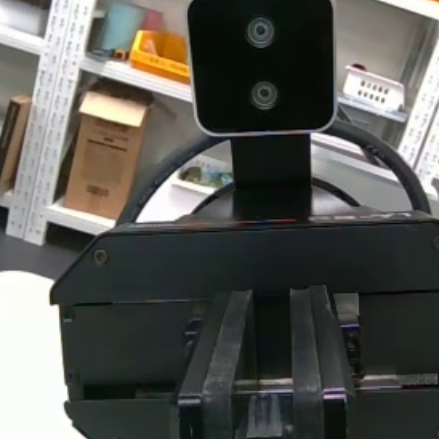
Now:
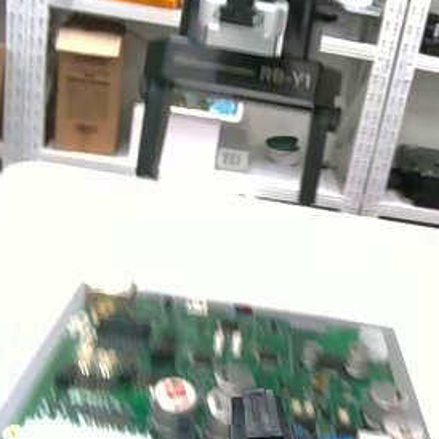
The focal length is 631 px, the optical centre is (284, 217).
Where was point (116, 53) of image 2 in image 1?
[138, 123]
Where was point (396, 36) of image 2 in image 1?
[418, 143]
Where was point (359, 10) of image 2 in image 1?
[385, 113]
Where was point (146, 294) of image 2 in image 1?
out of view
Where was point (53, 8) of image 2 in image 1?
[84, 72]
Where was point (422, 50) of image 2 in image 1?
out of view
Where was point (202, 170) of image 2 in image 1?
hidden
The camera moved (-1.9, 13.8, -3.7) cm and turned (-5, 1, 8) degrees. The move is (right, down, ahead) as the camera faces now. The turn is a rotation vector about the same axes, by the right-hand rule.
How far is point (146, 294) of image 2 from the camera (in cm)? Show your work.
Match in image 1: out of view, so can't triangulate
Depth by eye ≈ 37.5 cm
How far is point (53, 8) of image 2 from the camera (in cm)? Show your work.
Match in image 1: (84, 72)
Lens distortion: small
With the camera's turn undone = (84, 72) rotated by (5, -1, -8) degrees = (44, 43)
Parallax in y = 43 − 8 = 35 px
Pixels from centre = 43 − 217 = -174 px
Depth = (focal length × move down − pixels from centre × move ahead) / parallax = (631 × 13.8 − (-174) × (-3.7)) / 35 = (8707.8 − 643.8) / 35 = 8064 / 35 = 230.4 cm
